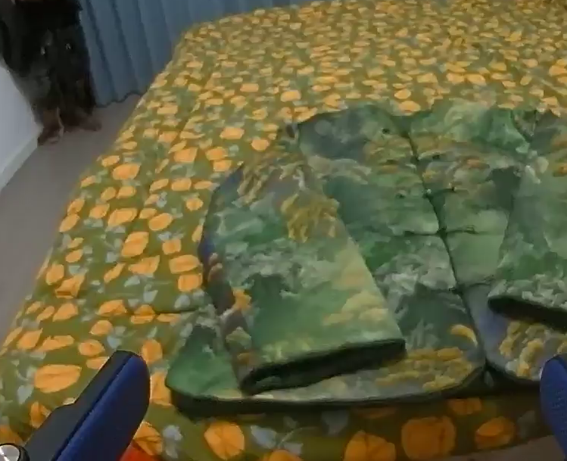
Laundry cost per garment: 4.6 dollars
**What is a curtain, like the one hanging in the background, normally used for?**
It is normally used to cover a window, blocking light and giving privacy.

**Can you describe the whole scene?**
A jacket with a green, landscape-like print lies spread out on a bed with an olive cover patterned in orange and yellow. Behind the bed are a blue-grey curtain and a strip of floor, with something dark near the white wall at the upper left. The blue fingers of a gripper show at the lower left and right edges.

**More than 30 centimeters between the camera and the green patterned padded jacket at (406, 245)? Return a boolean.**
true

**From the camera, how far is the surface at (337, 248), in cm?**
roughly 49.7 centimeters

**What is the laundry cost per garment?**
The laundry cost is 4.6 dollars per garment.

**How far is the surface at (322, 359) to the green patterned padded jacket at (406, 245), in cm?**
roughly 19.5 centimeters

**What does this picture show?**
A green patterned jacket is laid out on a bed covered with a floral spread, with blue gripper fingers at the lower edges.

